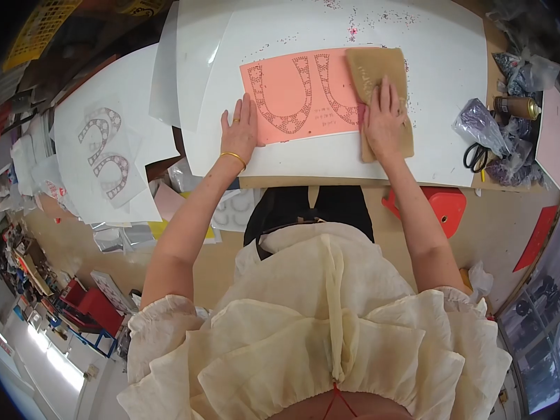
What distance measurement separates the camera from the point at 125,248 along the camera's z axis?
175.3 cm

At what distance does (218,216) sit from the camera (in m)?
1.37

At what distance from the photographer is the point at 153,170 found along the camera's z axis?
70.4 cm

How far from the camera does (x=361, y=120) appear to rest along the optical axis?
438mm

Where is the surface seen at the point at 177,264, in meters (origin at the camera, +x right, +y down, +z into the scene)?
(-0.162, 0.084, 0.302)

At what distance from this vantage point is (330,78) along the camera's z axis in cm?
41.3

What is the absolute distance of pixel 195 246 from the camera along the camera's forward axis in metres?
0.35

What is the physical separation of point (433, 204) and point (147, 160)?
47.72 inches

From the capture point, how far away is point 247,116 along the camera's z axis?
0.44m

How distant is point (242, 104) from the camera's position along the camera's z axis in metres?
0.45

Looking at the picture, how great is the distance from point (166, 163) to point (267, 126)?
471mm

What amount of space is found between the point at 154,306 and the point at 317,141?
47.0 cm

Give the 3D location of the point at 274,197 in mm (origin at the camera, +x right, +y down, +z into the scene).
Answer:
(-13, -30, 531)

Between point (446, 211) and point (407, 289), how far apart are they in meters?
0.95

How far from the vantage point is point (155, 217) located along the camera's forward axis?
2.225 feet

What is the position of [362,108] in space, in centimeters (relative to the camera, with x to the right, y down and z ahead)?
(18.6, -23.4, 42.5)

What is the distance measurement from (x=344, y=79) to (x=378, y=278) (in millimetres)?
426
